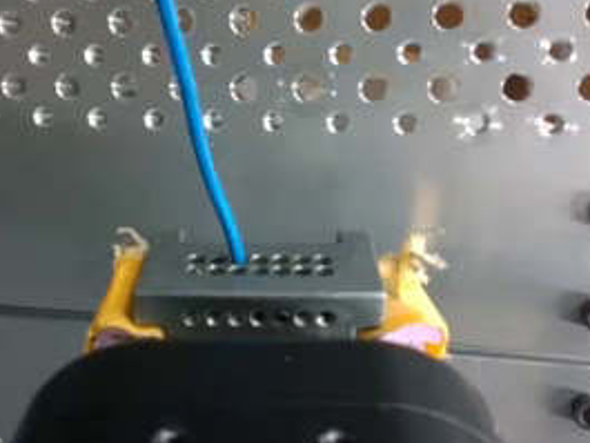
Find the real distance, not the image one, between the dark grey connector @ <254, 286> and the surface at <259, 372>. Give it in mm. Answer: 35 millimeters
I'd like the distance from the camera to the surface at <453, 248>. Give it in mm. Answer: 207 millimeters
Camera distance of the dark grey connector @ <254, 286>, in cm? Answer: 11 centimeters
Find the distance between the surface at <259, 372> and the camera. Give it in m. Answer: 0.08 meters
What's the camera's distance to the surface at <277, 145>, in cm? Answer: 21 centimeters
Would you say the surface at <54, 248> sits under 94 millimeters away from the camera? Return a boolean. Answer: false
